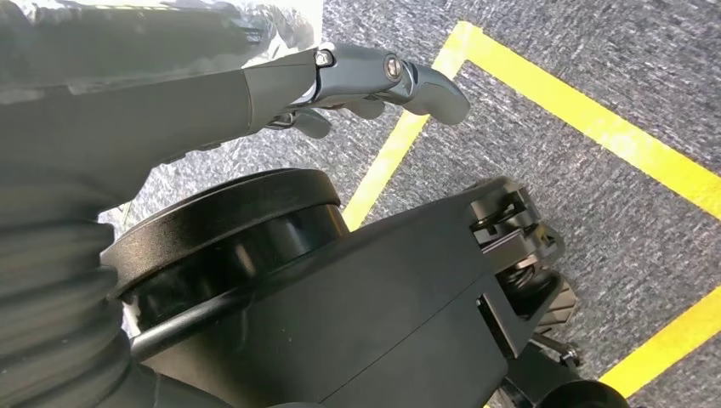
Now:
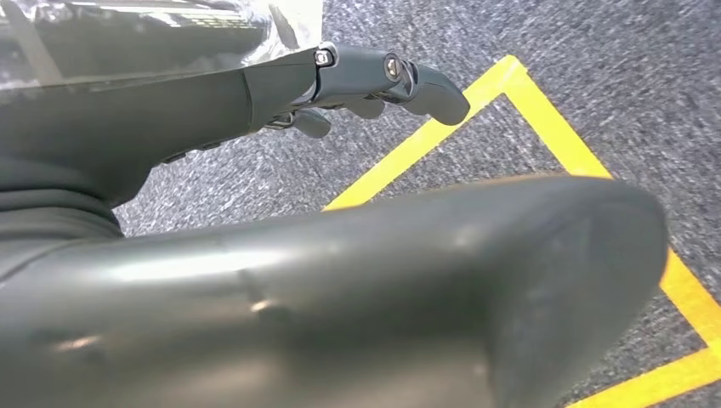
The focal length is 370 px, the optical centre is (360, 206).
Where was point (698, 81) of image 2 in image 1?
out of view
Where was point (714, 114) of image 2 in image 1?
out of view
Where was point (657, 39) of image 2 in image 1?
out of view
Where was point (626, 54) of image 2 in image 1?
out of view
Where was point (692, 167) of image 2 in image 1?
out of view
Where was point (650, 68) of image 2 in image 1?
out of view
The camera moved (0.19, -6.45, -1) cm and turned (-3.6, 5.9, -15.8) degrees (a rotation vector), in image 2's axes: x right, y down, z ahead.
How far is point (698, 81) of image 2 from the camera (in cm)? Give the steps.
In image 1: out of view, so can't triangulate
Estimated depth ≈ 39.2 cm
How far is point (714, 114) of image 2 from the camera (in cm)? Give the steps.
In image 1: out of view, so can't triangulate
Estimated depth ≈ 38.6 cm
